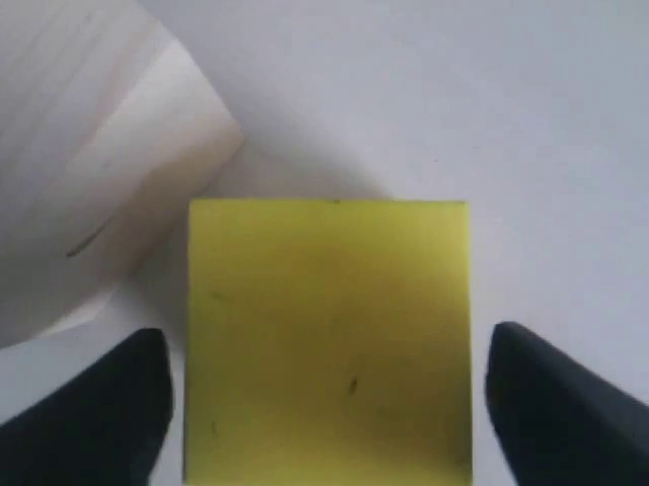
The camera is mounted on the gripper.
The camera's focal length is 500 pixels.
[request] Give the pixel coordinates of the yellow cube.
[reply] column 330, row 325
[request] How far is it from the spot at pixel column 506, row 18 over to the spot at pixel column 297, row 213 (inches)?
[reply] The distance is about 4.7 inches.
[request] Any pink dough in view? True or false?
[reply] false
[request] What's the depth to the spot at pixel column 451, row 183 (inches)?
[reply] About 6.8 inches.
